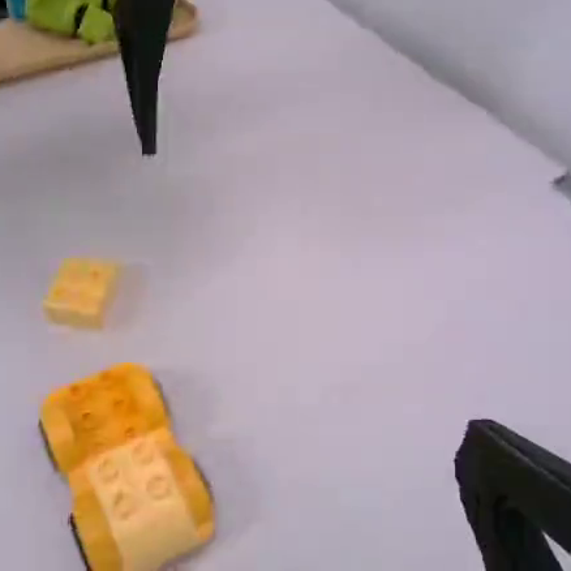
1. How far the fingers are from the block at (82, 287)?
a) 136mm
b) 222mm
b) 222mm
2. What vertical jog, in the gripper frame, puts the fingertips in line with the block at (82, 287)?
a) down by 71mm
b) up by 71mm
a) down by 71mm
